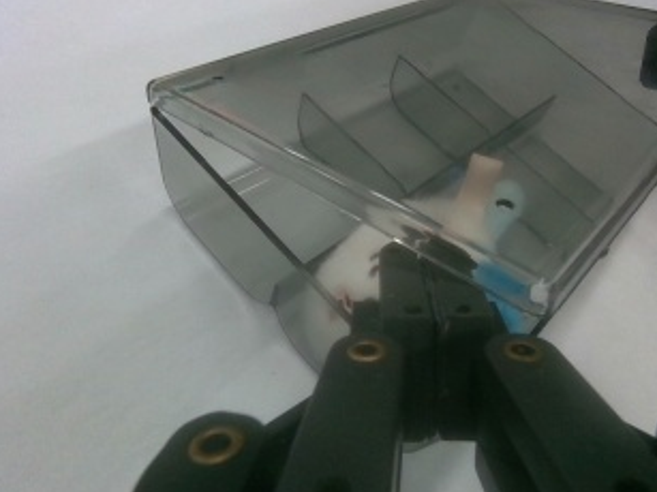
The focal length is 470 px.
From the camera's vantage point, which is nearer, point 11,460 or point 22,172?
point 11,460

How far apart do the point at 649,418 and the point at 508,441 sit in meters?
0.15

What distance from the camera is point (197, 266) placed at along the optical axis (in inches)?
6.46

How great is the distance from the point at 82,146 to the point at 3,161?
0.03 meters

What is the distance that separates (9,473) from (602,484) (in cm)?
13.6

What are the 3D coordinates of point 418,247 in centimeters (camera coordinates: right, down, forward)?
(1.9, 0.0, 9.4)

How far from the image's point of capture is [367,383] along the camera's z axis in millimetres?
64

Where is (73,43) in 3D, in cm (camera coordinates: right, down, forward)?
(-10.9, -8.7, 21.0)

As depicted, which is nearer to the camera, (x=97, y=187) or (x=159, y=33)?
(x=97, y=187)

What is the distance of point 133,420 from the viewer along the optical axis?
134 millimetres

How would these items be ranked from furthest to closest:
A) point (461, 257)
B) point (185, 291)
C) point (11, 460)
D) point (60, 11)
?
point (60, 11), point (185, 291), point (11, 460), point (461, 257)

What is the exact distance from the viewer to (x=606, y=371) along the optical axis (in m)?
0.17

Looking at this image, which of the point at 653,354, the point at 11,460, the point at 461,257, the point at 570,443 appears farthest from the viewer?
the point at 653,354

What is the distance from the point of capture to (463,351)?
7.4 cm

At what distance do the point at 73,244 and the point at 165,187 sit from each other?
3.4 cm

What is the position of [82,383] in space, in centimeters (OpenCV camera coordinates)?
(-6.9, 3.9, 13.7)

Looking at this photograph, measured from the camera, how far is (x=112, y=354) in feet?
0.47

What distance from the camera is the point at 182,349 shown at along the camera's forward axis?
0.484 ft

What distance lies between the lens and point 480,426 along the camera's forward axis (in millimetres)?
72

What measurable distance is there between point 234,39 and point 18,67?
0.09 m

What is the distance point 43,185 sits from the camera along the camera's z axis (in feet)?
0.56

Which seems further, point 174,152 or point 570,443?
point 174,152
